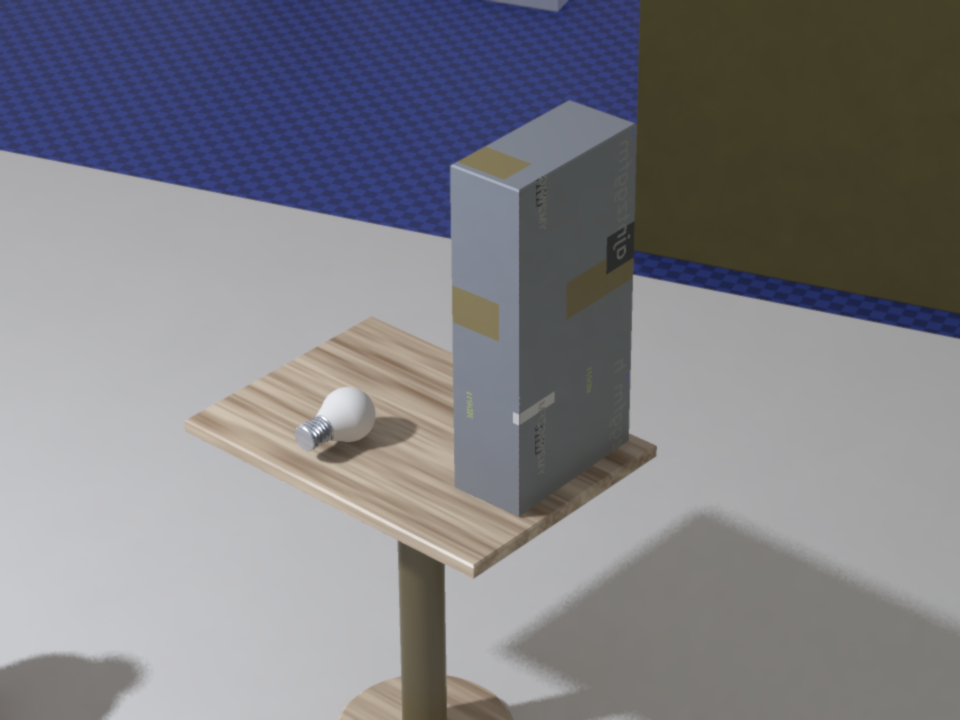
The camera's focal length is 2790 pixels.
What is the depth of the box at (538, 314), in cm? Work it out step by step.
Real span ≈ 18.7 cm
Edge pixels: (534, 505), (544, 114)
Span in the image = √((544 − 534)² + (505 − 114)²) = 391 px
Depth = focal length × real span / span in the image = 2790 × 18.7 / 391 = 133.4 cm
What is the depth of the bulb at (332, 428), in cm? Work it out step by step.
Real span ≈ 3.9 cm
Edge pixels: (311, 450), (366, 395)
Span in the image = √((366 − 311)² + (450 − 395)²) = 78 px
Depth = focal length × real span / span in the image = 2790 × 3.9 / 78 = 139.5 cm
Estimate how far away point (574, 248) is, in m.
1.282
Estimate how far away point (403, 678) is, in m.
1.461
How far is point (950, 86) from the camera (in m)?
3.101
